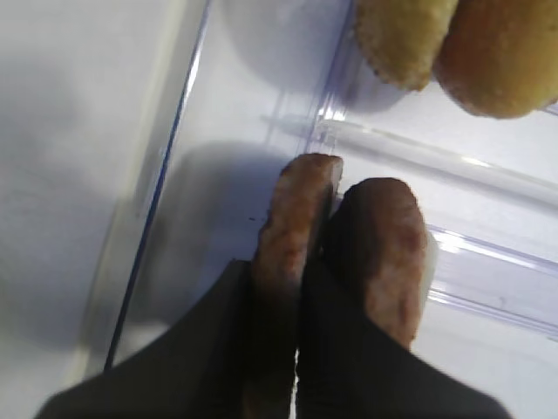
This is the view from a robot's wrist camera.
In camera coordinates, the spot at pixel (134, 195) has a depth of 19 centimeters.
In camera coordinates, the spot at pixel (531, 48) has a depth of 11 centimeters.
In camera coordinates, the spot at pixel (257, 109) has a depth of 19 centimeters.
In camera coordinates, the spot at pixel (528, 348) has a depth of 21 centimeters.
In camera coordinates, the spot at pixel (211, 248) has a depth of 20 centimeters.
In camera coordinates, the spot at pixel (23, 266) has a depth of 19 centimeters.
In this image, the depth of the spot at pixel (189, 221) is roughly 19 centimeters.
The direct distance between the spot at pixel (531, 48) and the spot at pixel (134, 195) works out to 16 centimeters.
